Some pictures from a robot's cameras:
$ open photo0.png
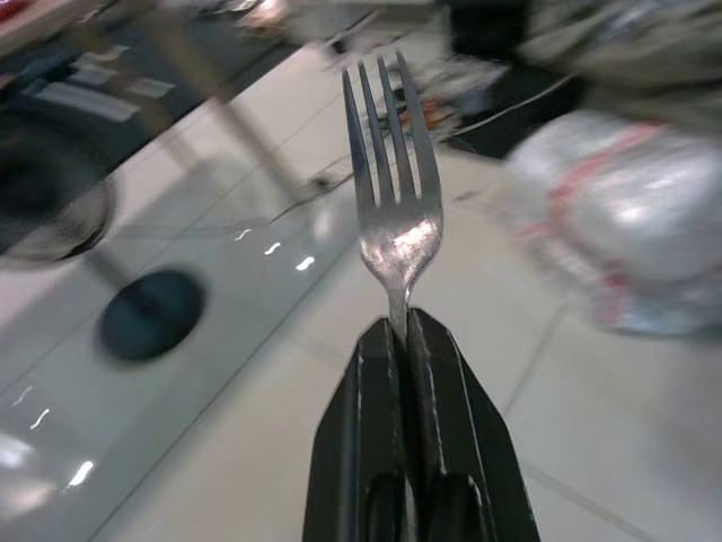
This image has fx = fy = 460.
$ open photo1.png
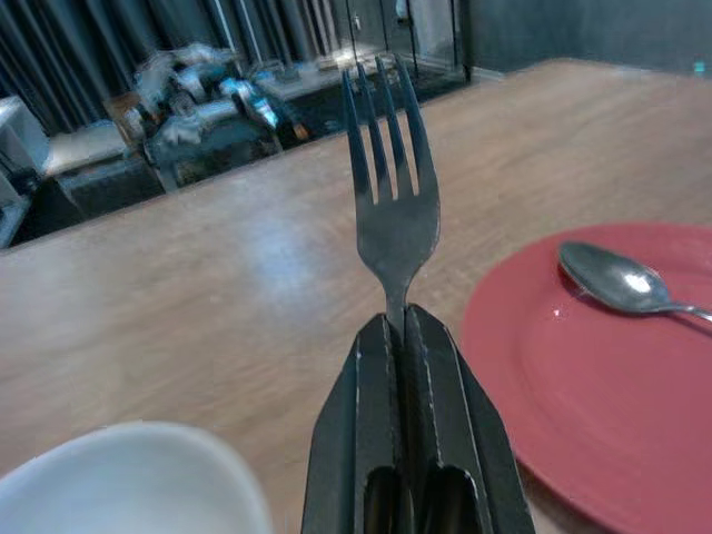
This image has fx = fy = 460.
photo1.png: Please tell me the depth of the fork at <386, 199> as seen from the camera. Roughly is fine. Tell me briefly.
Approximately 13cm.
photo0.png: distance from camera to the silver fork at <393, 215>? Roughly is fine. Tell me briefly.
Maybe 12cm.
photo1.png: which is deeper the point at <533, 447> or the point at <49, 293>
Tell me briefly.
The point at <49, 293> is further away.
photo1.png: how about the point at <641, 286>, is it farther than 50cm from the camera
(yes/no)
no
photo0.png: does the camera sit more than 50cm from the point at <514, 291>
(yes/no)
yes
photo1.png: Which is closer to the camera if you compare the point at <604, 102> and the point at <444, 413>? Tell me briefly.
The nearer one is the point at <444, 413>.
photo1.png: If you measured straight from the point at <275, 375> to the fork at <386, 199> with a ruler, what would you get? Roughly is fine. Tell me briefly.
The distance is about 18cm.
